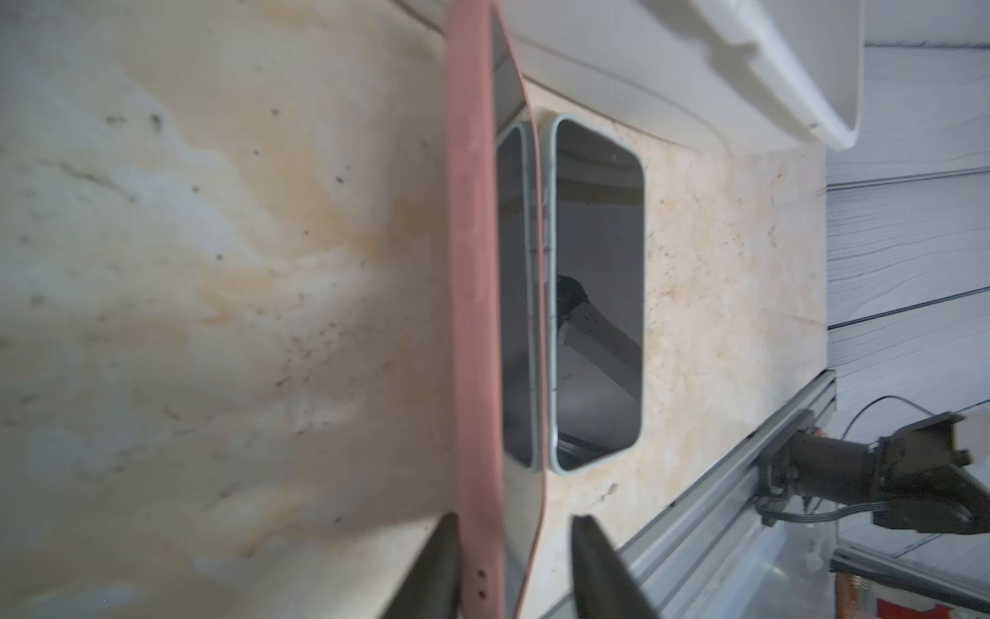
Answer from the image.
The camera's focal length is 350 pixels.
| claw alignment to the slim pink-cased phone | Left 0.5 centimeters, then up 2.3 centimeters |
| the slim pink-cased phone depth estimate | 7.3 centimeters |
